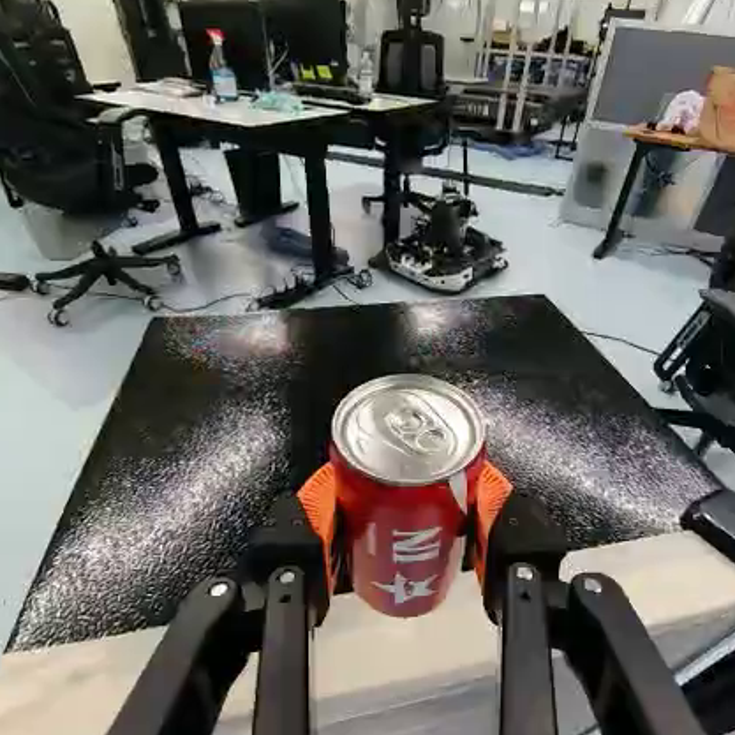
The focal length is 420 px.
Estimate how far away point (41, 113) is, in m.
1.410
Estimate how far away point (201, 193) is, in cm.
342.6
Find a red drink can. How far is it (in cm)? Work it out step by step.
Position in the image: (408, 552)
Edges: (339, 495), (475, 495)
Size in the image = 475 - 339 = 136 px
Real size ≈ 5.0 cm
Distance = focal length × real size / size in the image = 420 × 5.0 / 136 = 15.4 cm
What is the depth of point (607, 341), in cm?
202.2
